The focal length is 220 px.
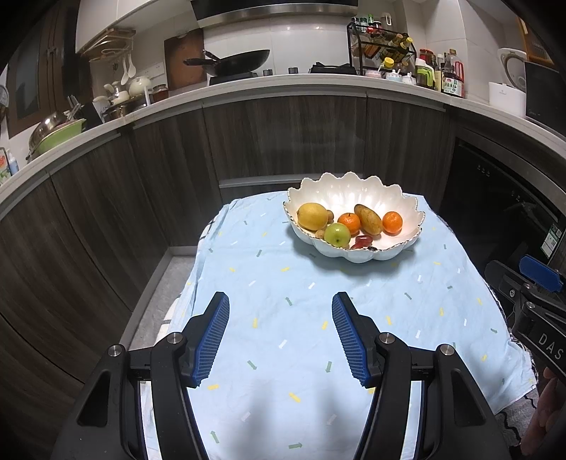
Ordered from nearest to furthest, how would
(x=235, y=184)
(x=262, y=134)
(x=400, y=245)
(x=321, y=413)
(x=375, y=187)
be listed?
(x=321, y=413)
(x=400, y=245)
(x=375, y=187)
(x=262, y=134)
(x=235, y=184)

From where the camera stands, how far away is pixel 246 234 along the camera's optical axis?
0.447 meters

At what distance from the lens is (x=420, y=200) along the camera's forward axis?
0.488m

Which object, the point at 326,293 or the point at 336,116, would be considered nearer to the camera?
the point at 326,293

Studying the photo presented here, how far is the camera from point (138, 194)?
803 millimetres

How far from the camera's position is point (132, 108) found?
912 mm

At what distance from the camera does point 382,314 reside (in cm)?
27.8

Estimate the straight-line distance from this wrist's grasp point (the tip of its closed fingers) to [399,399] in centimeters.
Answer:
9.4

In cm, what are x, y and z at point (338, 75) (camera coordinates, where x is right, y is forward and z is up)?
(18.5, 53.4, 53.4)

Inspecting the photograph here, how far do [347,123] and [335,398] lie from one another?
77.1cm

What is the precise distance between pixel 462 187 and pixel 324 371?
836 millimetres

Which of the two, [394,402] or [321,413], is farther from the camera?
[321,413]

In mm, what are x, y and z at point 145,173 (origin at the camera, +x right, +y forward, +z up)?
(-602, 799, 303)

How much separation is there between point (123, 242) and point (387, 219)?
917 millimetres

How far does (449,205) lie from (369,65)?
770 millimetres

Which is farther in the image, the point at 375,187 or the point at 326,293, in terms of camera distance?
the point at 375,187

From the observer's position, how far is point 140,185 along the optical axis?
2.676 feet

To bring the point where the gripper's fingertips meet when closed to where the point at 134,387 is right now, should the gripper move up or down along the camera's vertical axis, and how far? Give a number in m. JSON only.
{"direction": "down", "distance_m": 0.022}

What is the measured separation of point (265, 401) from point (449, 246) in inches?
17.08

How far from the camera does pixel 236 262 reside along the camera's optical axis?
0.385m

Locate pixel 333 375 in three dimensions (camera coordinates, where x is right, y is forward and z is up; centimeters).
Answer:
(6.3, 21.7, -16.0)

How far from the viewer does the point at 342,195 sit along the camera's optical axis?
50.3cm

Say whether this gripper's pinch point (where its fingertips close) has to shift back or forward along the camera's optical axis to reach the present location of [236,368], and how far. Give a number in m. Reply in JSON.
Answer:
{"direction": "forward", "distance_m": 0.104}

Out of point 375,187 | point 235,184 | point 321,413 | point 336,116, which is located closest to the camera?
point 321,413

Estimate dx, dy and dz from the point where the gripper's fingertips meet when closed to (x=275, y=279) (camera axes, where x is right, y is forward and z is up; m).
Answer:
(-0.008, 0.219, -0.026)

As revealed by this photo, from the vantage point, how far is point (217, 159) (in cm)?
76.9

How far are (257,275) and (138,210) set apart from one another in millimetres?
780
